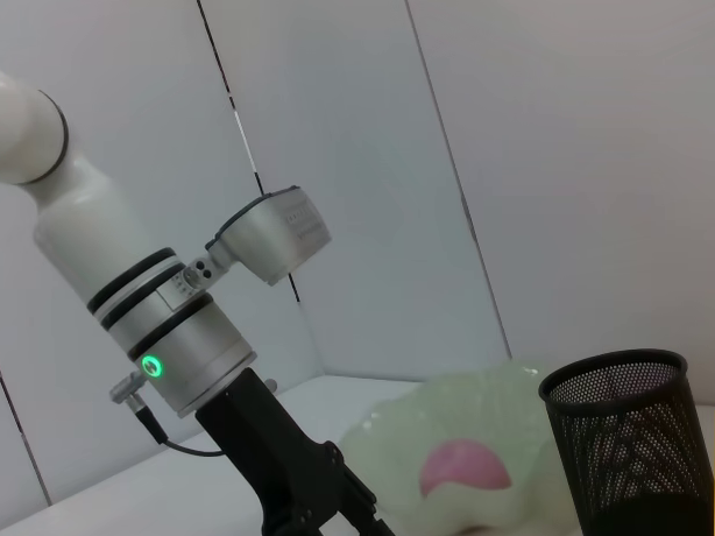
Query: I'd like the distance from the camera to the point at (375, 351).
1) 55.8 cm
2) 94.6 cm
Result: 2) 94.6 cm
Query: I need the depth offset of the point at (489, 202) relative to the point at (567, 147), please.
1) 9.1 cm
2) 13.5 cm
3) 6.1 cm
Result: 1) 9.1 cm
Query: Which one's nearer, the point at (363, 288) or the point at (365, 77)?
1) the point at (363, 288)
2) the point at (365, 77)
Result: 2) the point at (365, 77)
